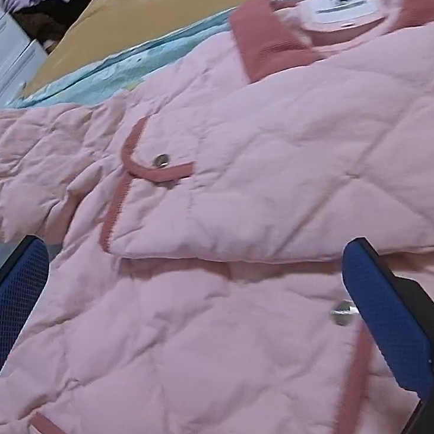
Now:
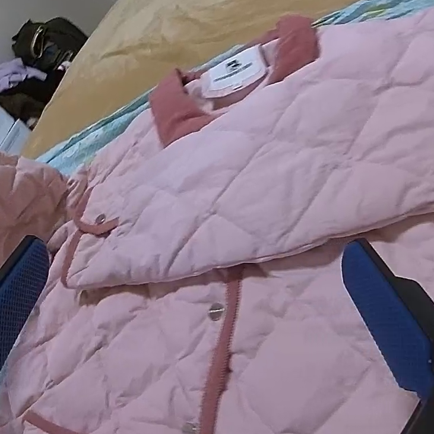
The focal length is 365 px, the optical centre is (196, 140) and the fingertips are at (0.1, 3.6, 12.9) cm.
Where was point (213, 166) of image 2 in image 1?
[354, 112]
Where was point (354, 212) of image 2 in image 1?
out of view
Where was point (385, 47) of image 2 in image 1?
out of view
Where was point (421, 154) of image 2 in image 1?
out of view
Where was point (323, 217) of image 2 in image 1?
out of view
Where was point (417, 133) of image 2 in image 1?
out of view
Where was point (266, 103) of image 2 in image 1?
[414, 47]
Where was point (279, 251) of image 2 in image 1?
out of view
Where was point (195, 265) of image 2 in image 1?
[328, 246]
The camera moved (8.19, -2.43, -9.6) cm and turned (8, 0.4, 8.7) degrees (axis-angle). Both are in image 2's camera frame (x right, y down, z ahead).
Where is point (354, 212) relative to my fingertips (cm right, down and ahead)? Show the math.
Same point in image 1: out of view, so can't triangulate
Depth by eye ≈ 21.3 cm
Right of the camera ≈ 10.0 cm
Down from the camera ≈ 4.5 cm
Offset = (right, down, depth) − fingertips = (10.0, 4.5, 21.3) − (0.1, 3.6, 12.9) = (9.9, 0.9, 8.4) cm
Between the fingers? no
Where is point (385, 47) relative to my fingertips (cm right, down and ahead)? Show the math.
Same point in image 1: out of view, so can't triangulate
Depth by eye ≈ 27.9 cm
Right of the camera ≈ 16.4 cm
Down from the camera ≈ -8.1 cm
Offset = (right, down, depth) − fingertips = (16.4, -8.1, 27.9) − (0.1, 3.6, 12.9) = (16.3, -11.7, 15.0) cm
Between the fingers? no
